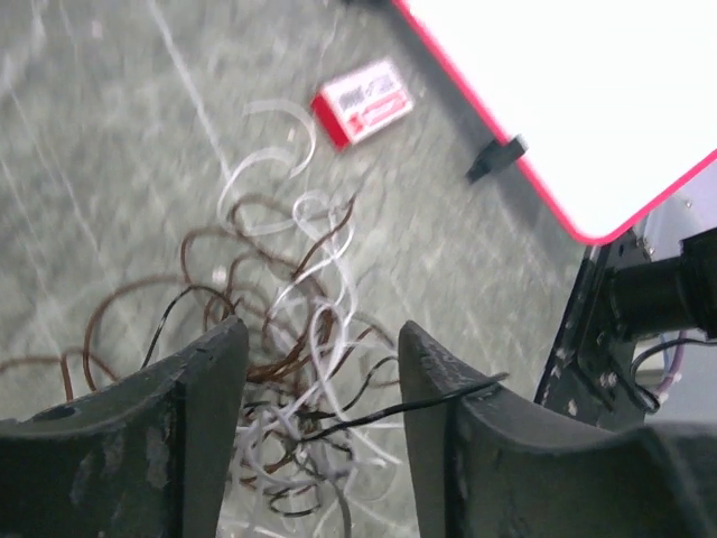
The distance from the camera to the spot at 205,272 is twenty-three centimetres.
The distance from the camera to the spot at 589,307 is forty-two centimetres.
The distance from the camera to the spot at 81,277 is twenty centimetres.
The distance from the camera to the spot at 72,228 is twenty centimetres.
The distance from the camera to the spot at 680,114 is thirty-five centimetres.
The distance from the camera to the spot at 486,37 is thirty-four centimetres.
